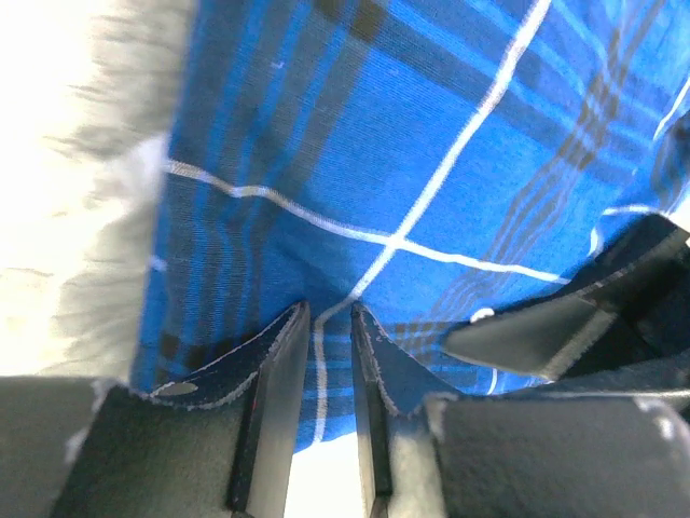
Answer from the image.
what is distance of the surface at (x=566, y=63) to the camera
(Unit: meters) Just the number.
0.123
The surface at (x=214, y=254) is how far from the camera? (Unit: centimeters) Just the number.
11.7
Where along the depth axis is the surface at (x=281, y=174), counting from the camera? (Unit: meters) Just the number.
0.112
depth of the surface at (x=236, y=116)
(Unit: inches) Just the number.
4.0
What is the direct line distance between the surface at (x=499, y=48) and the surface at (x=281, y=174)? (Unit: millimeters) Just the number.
66
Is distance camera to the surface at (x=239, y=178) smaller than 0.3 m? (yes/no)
Yes
